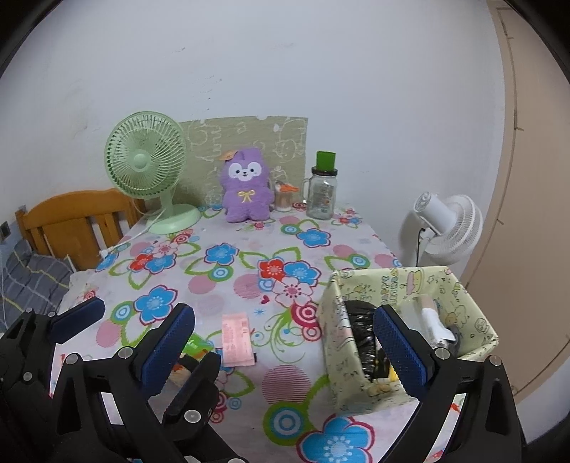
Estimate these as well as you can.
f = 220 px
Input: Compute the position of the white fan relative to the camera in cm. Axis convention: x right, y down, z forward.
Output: [60.5, -8.2, 60.1]
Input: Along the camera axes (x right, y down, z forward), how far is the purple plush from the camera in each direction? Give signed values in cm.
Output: [-10.4, -17.8, 56.4]
